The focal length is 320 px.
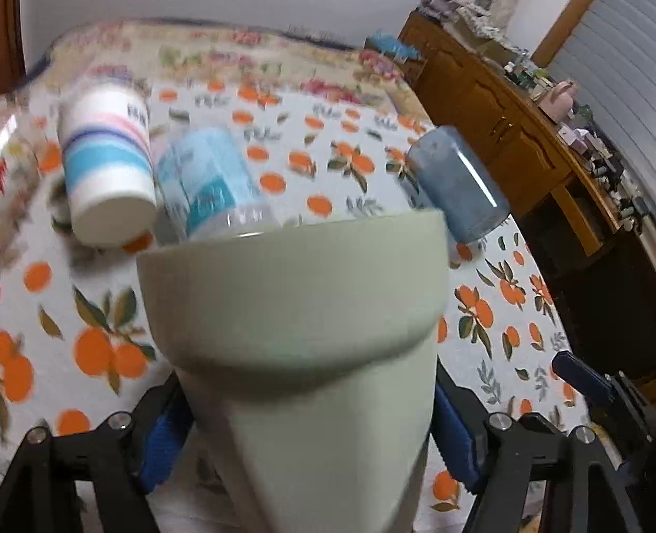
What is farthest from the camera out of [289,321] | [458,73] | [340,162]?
[458,73]

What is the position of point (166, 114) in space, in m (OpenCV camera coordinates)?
(-0.142, -0.136, 0.236)

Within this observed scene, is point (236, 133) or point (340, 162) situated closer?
point (236, 133)

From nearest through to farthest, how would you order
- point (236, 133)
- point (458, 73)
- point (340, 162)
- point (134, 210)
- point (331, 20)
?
point (134, 210)
point (236, 133)
point (340, 162)
point (458, 73)
point (331, 20)

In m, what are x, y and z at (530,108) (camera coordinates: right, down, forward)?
(0.929, -0.715, 1.118)

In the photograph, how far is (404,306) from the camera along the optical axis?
0.220 ft

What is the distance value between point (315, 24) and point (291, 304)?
2.253 meters

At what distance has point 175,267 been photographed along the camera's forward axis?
0.062 m

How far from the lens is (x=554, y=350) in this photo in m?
0.277

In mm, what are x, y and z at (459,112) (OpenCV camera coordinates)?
(706, -821, 1476)

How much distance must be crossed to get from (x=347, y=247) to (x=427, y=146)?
253 millimetres

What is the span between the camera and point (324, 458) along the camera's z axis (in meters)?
0.069

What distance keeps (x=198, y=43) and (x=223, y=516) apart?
1.205m

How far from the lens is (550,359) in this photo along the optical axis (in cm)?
26.7

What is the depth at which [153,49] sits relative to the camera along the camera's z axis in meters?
0.727

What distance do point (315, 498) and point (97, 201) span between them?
15.5cm

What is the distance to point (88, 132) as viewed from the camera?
0.129 meters

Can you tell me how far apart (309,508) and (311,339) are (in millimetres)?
54

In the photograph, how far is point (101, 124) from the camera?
133mm

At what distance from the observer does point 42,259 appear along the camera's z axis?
13.9 centimetres

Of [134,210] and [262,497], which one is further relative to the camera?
[134,210]

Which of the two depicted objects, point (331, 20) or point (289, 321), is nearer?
point (289, 321)

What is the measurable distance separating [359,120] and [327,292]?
330 mm
